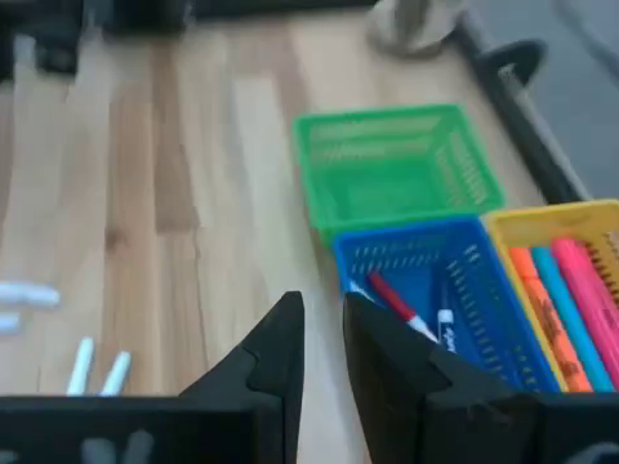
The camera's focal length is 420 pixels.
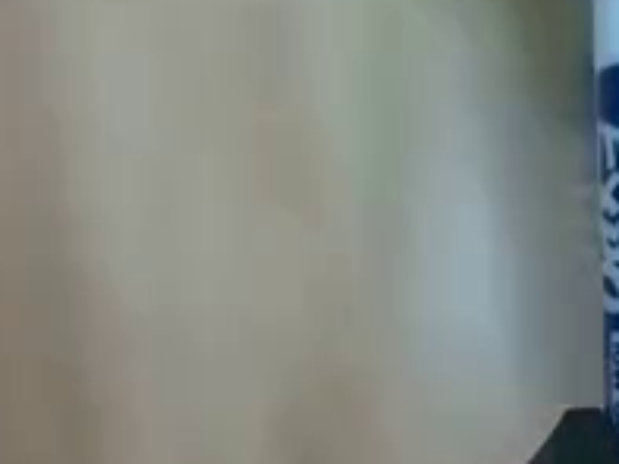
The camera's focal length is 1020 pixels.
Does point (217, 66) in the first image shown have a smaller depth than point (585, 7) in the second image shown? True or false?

False.

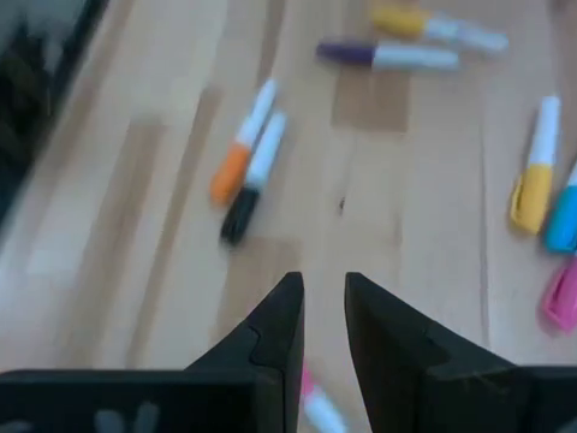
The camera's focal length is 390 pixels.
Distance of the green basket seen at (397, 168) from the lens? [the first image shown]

412 mm.

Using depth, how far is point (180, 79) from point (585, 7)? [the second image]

89 mm.

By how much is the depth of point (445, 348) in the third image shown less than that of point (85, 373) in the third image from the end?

226 mm.

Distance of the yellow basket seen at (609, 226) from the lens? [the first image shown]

342 mm.

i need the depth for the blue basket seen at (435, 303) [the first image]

343 mm.

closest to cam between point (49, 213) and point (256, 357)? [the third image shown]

Point (256, 357).

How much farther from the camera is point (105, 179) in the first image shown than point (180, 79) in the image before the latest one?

156 mm.

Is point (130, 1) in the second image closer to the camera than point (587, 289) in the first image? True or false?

True.

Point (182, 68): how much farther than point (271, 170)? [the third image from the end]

61 mm.

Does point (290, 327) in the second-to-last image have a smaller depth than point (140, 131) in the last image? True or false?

True.

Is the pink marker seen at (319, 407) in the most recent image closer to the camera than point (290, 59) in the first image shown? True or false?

True.

